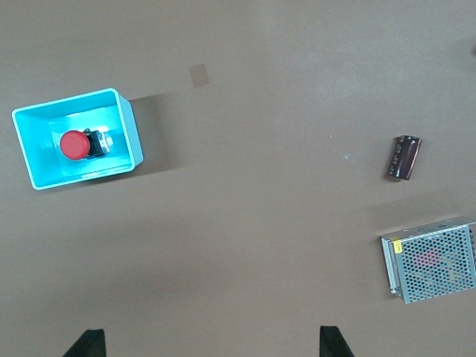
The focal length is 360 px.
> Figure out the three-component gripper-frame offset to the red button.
202 millimeters left, 110 millimeters up, 312 millimeters forward
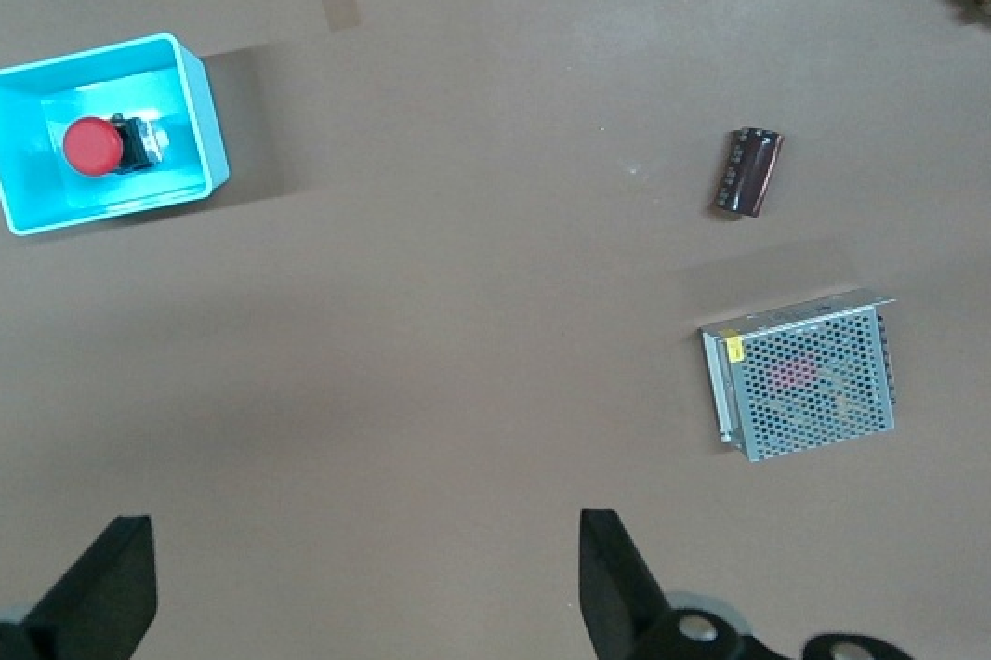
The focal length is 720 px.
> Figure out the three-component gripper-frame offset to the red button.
202 millimeters left, 112 millimeters up, 313 millimeters forward
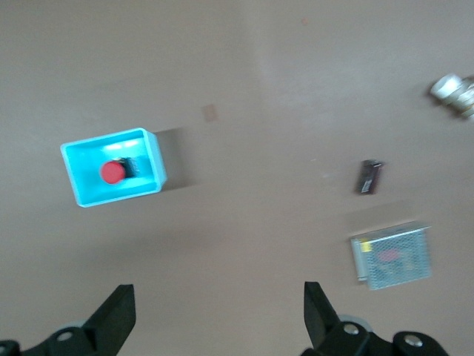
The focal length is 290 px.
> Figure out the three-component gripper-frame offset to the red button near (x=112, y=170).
197 millimeters left, 52 millimeters up, 308 millimeters forward
